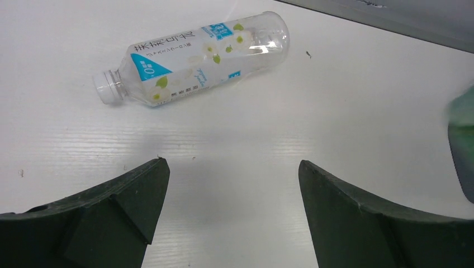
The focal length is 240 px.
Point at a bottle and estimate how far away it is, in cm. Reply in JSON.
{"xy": [176, 64], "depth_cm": 22.9}
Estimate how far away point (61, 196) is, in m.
0.242
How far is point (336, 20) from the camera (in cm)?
38.3
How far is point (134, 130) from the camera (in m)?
0.270
